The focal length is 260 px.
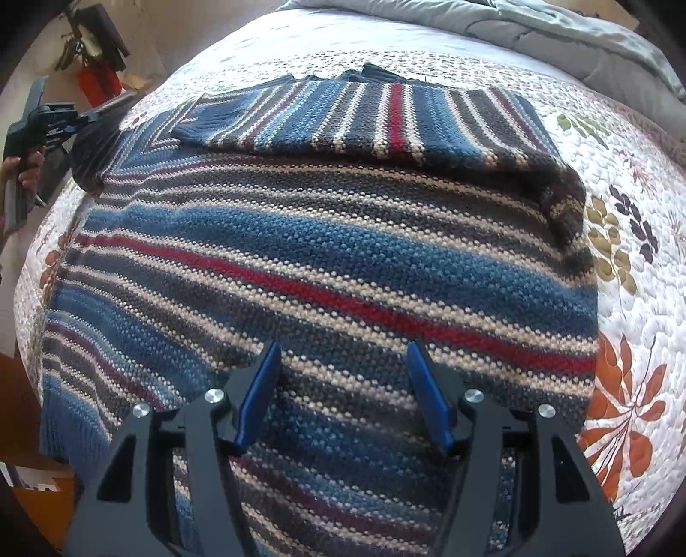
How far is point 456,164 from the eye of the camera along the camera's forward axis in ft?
0.453

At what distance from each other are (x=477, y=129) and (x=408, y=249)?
0.403ft

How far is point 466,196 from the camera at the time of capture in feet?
0.468

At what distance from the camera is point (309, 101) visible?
21.2cm

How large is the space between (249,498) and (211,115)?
14.98 inches

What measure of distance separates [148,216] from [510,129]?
31.7cm

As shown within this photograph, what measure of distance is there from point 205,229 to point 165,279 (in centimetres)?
4.6

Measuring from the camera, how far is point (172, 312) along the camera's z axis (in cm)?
14.2

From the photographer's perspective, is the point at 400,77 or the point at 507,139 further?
the point at 400,77

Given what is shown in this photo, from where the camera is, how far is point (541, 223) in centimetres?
12.8

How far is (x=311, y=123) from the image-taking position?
0.185 metres

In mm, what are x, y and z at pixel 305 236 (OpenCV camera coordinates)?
(-22, -25, 146)

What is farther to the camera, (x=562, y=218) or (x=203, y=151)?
(x=203, y=151)

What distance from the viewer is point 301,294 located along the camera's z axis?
133 millimetres

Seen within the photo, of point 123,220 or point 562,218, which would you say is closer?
point 562,218

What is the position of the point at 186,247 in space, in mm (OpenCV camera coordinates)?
(-112, -24, 162)

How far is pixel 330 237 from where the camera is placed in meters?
0.144
